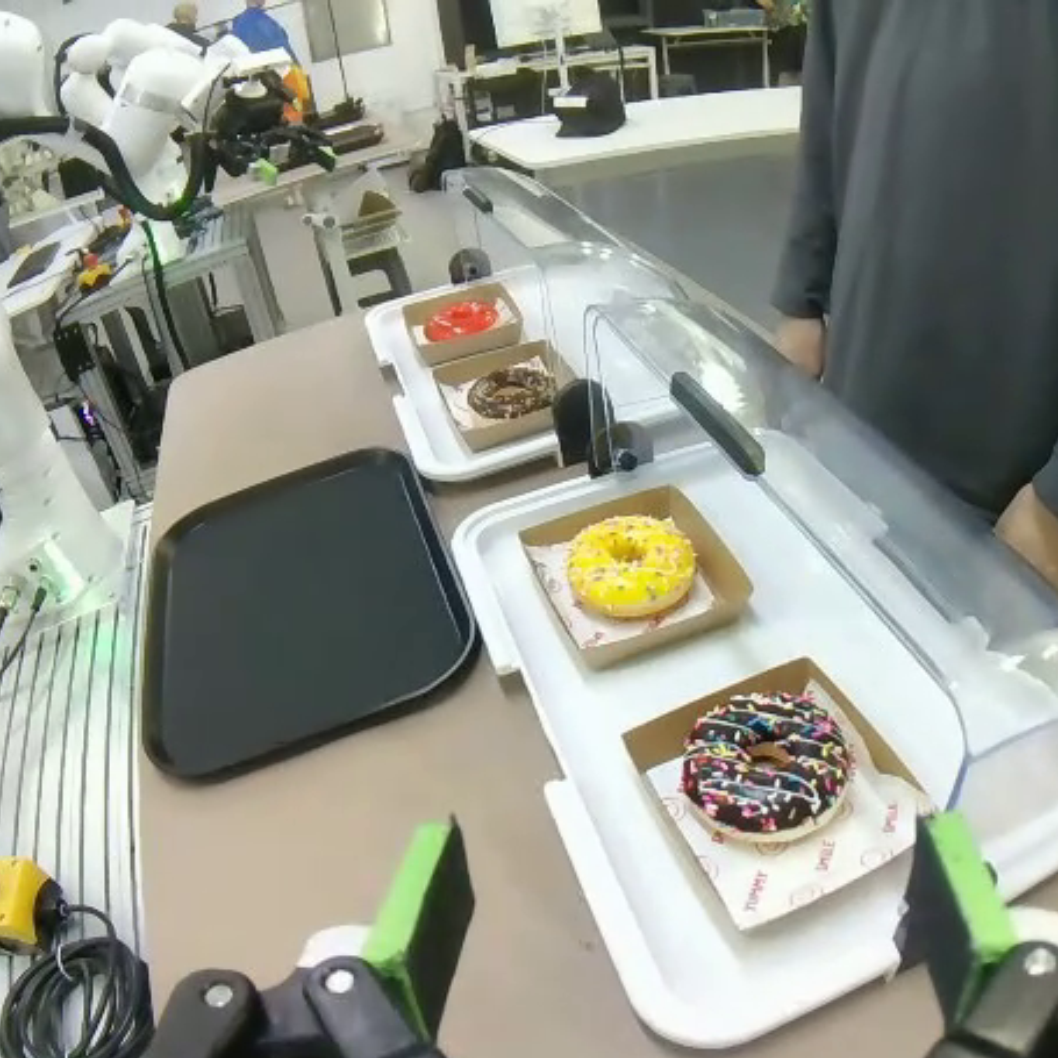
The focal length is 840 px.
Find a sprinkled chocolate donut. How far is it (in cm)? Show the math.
Position in the image: (766, 768)
Opposite edges: (684, 767), (849, 767)
Size in pixels = 849 - 684 = 165 px
Actual size ≈ 9.1 cm
Depth = focal length · actual size / size in pixels = 840 · 9.1 / 165 = 46.3 cm
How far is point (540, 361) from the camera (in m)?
0.884
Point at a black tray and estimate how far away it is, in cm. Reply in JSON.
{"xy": [312, 617], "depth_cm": 62.2}
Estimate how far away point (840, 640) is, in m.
0.560
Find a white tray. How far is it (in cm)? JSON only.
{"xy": [705, 982], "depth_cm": 38.3}
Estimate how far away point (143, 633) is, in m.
0.607
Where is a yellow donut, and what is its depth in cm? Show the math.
Position in the image: (633, 568)
Opposite edges: (568, 567), (694, 567)
Size in pixels = 694 - 568 = 126 px
Actual size ≈ 8.8 cm
Depth = focal length · actual size / size in pixels = 840 · 8.8 / 126 = 58.7 cm
